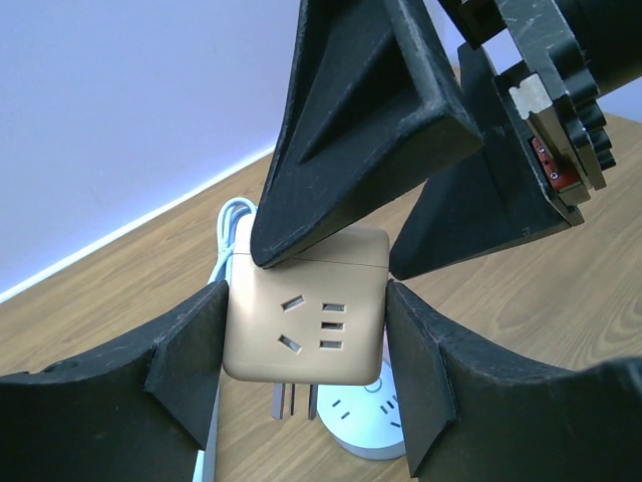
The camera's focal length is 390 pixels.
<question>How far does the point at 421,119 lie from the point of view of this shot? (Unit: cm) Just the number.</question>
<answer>7.2</answer>
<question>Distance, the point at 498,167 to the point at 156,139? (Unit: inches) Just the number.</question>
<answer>20.4</answer>
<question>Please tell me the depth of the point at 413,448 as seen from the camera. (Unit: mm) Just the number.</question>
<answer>107</answer>
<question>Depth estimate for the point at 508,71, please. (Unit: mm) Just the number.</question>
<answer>140</answer>
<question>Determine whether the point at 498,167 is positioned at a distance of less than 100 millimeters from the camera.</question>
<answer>No</answer>
